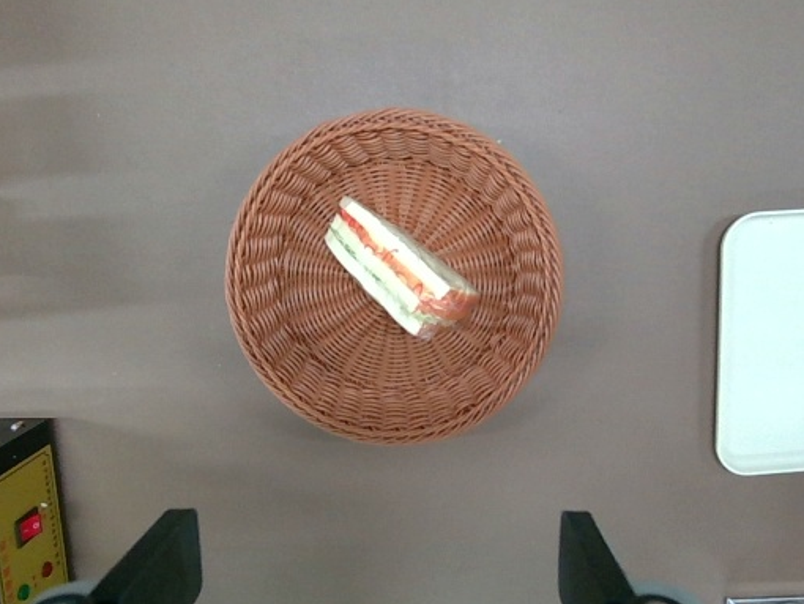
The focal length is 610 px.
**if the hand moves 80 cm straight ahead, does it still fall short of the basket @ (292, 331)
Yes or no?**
No

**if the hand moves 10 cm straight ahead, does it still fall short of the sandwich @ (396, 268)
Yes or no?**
Yes

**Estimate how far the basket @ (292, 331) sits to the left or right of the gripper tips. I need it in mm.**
left 116

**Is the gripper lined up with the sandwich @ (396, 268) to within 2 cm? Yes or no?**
No

